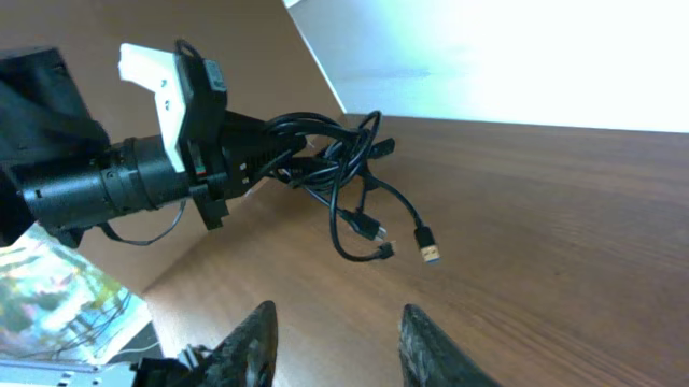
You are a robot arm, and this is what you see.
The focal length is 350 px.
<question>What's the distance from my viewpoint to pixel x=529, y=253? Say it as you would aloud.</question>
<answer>Forty-nine centimetres.</answer>
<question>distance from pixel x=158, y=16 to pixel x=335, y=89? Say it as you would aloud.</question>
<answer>Fifty-two centimetres.</answer>
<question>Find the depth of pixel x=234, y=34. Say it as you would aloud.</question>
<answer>Ninety-one centimetres.</answer>
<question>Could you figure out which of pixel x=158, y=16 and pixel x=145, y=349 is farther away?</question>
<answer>Pixel x=145, y=349.</answer>
